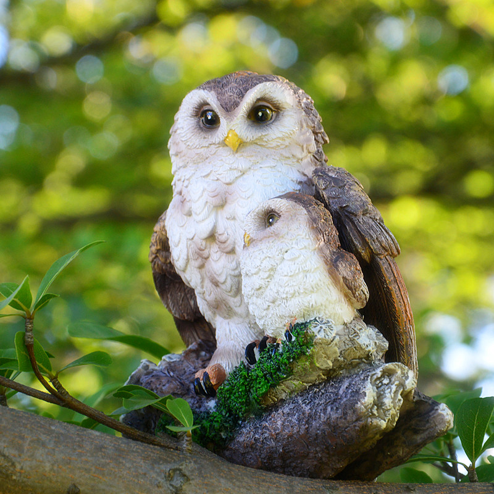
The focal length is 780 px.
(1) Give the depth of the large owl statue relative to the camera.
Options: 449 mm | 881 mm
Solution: 449 mm
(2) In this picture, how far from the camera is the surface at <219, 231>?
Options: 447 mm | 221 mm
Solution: 447 mm
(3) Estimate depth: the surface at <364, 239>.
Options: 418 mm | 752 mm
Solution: 418 mm
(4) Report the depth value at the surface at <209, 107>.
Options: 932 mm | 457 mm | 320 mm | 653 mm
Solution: 457 mm
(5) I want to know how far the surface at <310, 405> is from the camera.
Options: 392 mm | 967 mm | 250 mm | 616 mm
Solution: 392 mm
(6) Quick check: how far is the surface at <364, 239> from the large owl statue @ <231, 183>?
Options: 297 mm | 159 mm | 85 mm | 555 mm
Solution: 85 mm
